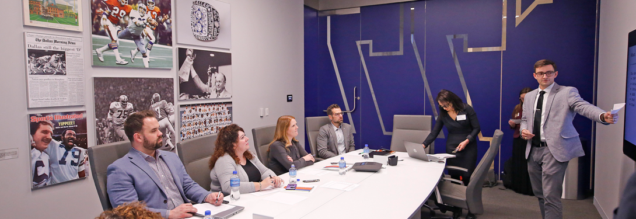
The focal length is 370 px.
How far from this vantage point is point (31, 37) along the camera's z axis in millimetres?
2762

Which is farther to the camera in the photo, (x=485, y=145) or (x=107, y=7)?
(x=485, y=145)

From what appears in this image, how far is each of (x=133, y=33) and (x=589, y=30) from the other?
5502mm

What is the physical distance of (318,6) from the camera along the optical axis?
6605mm

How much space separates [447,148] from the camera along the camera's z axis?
433cm

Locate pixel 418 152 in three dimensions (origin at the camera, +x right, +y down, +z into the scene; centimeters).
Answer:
(103, 43, 374)

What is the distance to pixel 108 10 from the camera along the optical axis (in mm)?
3252

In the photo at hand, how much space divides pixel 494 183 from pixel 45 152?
5264mm

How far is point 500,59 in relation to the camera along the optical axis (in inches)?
211

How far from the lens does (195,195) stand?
252 cm

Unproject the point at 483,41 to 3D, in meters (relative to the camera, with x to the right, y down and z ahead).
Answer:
(2.45, -1.01, 5.43)

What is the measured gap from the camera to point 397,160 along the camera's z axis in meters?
3.57

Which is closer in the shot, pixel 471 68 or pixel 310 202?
pixel 310 202

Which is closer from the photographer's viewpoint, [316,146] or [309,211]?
[309,211]

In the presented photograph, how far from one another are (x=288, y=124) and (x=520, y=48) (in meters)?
3.71

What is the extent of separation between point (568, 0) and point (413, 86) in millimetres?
2343

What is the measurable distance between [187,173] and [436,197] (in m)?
2.12

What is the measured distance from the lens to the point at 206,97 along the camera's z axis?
14.1ft

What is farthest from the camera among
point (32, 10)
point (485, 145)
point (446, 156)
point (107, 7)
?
point (485, 145)

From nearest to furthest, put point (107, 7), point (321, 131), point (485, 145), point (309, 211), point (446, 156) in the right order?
point (309, 211), point (107, 7), point (446, 156), point (321, 131), point (485, 145)

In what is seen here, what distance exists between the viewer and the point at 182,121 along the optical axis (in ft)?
13.2

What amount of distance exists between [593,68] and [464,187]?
299 cm

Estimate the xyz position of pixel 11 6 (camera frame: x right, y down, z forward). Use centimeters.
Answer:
(-222, -74, 266)
